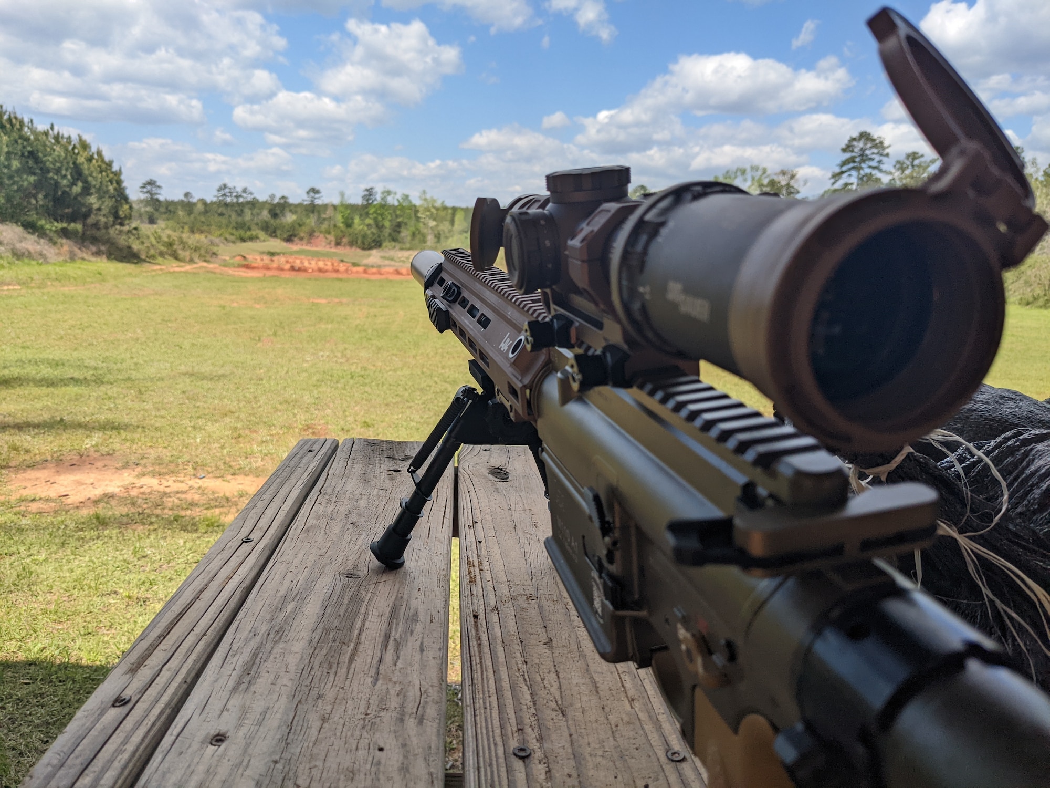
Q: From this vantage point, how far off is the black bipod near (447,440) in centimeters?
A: 76.8 centimeters
